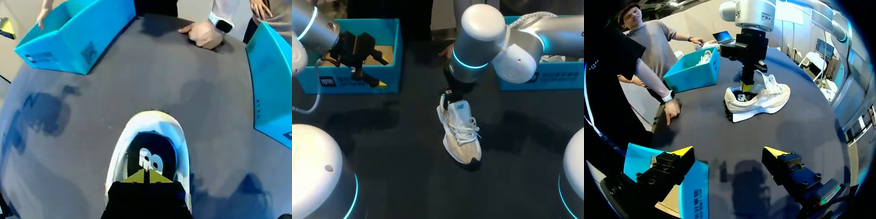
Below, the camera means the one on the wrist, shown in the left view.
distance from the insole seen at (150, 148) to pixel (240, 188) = 220 millimeters.
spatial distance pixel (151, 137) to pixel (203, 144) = 127 millimeters.
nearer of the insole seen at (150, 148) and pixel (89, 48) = The insole seen at (150, 148).
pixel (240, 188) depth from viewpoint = 156 millimeters.
